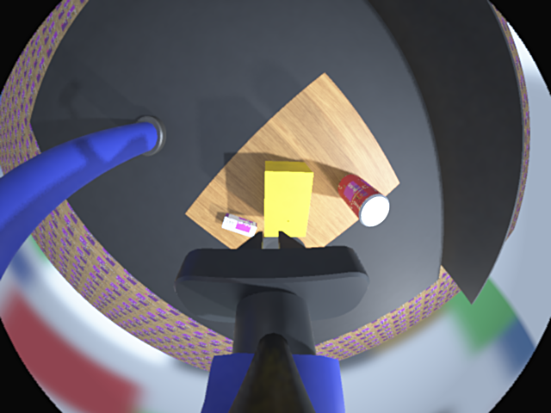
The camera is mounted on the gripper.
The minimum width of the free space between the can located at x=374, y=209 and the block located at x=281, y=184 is 8.2 centimetres.
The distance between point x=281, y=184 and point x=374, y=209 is 17.1 centimetres.
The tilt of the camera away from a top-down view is 27 degrees.
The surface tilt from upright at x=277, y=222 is 90 degrees.
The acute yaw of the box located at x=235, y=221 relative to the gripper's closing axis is 23 degrees.
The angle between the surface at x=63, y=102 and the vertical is 90 degrees.
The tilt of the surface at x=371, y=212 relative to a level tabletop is 0 degrees.
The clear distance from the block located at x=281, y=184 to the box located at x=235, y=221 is 2.4 centimetres.
